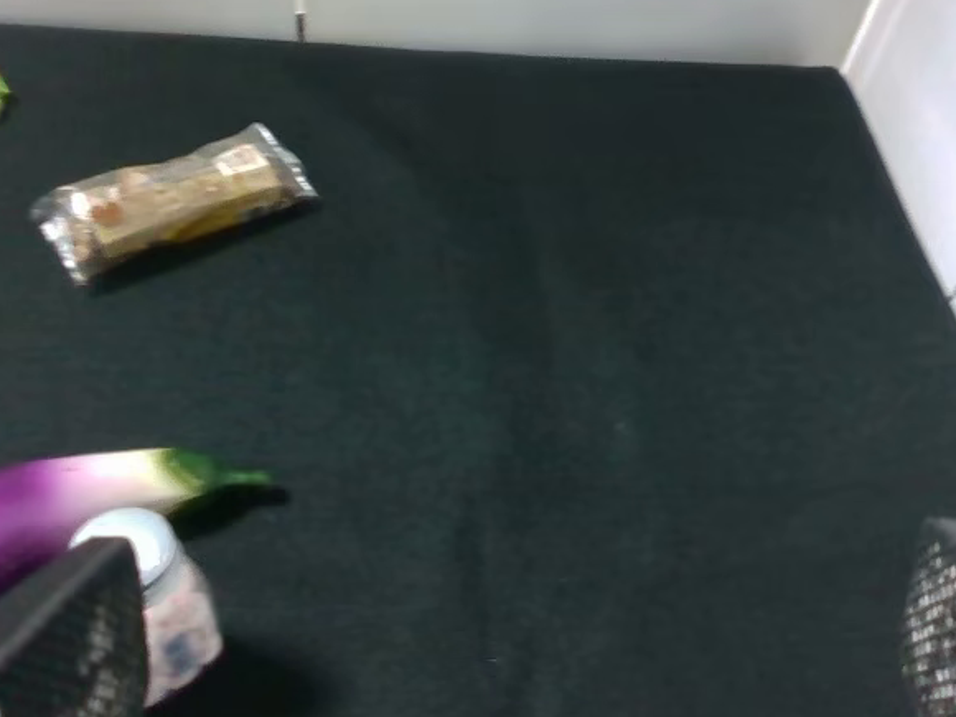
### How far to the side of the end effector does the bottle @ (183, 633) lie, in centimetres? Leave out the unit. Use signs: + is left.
10.3

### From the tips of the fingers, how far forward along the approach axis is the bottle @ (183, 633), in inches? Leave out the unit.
7.1

